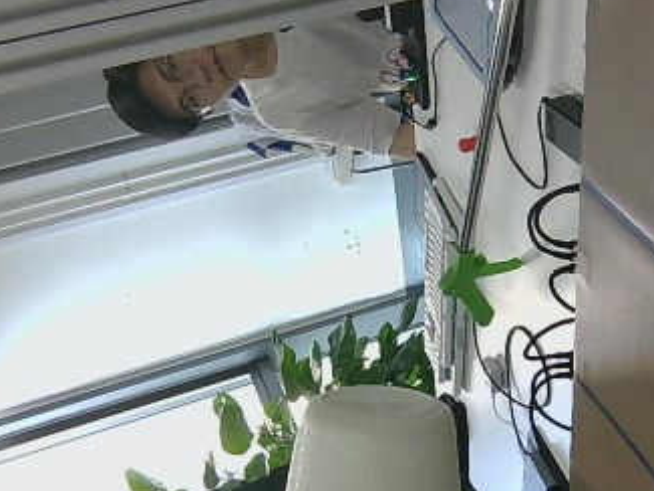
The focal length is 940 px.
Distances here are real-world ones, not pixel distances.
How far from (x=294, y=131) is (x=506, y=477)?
789mm

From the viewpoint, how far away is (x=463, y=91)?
1257 mm

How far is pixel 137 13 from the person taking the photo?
61.1 centimetres

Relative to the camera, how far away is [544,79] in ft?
3.327

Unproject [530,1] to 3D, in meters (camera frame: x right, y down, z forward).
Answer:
(0.216, -0.260, 0.999)

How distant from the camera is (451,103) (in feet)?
4.333

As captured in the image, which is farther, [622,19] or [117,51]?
[622,19]

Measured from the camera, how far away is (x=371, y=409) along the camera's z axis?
0.386m

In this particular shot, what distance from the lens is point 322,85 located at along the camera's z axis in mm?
1782

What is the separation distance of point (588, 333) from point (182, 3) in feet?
1.674

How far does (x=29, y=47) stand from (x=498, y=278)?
0.882 m

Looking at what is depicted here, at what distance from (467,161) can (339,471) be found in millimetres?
1006

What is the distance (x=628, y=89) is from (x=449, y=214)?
28.95 inches

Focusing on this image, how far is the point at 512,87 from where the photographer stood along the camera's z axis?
1109mm

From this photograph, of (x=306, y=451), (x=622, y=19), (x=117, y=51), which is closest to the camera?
(x=306, y=451)

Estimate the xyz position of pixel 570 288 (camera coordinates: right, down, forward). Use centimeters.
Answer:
(26.9, 4.7, 101.7)

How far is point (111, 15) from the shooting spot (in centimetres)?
60.7

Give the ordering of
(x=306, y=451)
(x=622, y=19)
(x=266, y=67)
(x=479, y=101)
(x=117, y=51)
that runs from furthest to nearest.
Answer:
(x=266, y=67)
(x=479, y=101)
(x=622, y=19)
(x=117, y=51)
(x=306, y=451)

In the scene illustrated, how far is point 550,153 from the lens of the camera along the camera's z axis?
3.459 ft

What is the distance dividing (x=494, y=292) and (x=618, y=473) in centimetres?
48.4

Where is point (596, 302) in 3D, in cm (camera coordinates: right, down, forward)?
(25.4, 5.4, 86.4)

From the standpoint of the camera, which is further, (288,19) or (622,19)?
(622,19)
